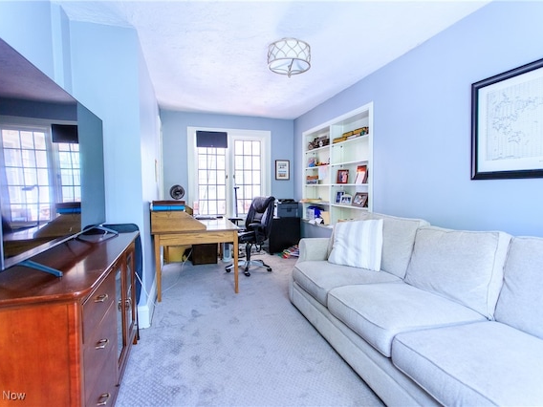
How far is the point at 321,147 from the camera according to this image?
432 centimetres

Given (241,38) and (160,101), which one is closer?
(241,38)

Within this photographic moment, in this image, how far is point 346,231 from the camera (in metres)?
2.48

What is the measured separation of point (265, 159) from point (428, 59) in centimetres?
332

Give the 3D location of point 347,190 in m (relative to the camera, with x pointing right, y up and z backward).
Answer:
(1.11, 0.19, -3.92)

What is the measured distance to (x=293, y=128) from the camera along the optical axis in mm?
5354

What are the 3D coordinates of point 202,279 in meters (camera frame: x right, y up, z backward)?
(-0.86, -0.95, -3.43)

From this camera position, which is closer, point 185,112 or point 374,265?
point 374,265

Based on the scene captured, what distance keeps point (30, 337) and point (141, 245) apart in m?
1.43

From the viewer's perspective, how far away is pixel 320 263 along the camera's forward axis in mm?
2498

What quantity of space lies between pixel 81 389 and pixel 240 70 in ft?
9.69

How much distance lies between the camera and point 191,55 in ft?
8.81

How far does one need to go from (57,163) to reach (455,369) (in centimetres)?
194

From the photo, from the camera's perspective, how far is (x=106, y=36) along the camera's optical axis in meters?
2.16

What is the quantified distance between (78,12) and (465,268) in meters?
3.13

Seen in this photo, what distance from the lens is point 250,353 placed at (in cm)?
190

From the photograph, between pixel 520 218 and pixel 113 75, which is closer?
pixel 520 218

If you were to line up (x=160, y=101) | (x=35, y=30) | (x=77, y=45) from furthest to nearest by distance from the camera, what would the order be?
(x=160, y=101) → (x=77, y=45) → (x=35, y=30)

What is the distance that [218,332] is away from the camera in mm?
2191

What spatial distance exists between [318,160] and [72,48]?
3.60 metres

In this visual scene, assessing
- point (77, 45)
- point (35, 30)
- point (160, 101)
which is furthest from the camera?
point (160, 101)

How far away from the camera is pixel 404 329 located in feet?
4.46

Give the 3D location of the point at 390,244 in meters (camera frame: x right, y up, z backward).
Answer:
(1.00, -0.34, -2.25)
